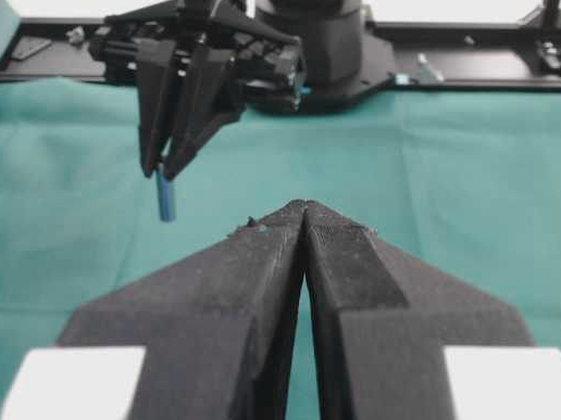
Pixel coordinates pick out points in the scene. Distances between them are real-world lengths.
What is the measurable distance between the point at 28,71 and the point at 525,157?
0.50 m

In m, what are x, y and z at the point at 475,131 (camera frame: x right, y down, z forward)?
(0.181, -0.073, 0.637)

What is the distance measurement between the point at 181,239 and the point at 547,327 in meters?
0.27

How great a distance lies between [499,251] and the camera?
513mm

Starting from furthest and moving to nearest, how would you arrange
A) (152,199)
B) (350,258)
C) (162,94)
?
(152,199), (162,94), (350,258)

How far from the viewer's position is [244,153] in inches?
23.85

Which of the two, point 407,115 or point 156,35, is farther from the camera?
point 407,115

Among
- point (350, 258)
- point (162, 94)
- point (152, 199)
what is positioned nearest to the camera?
point (350, 258)

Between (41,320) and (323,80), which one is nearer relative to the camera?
(41,320)

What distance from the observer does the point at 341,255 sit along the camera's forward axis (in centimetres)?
8.5

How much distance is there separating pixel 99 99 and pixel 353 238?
1.997ft

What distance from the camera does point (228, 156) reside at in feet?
1.97

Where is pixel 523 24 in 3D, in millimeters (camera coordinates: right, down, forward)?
(292, -223, 819)

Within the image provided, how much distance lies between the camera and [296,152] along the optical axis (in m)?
0.61

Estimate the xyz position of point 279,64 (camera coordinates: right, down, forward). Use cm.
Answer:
(0.0, -8.4, 39.8)

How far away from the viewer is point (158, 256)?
0.51 metres

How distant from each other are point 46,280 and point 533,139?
43.4cm

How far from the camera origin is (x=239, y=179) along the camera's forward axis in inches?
22.76

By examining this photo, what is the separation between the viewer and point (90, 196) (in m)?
0.56

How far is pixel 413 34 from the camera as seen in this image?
815 mm

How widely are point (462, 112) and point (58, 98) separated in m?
0.39

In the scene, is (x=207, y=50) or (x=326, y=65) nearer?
(x=207, y=50)

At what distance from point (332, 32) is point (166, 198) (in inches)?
11.77
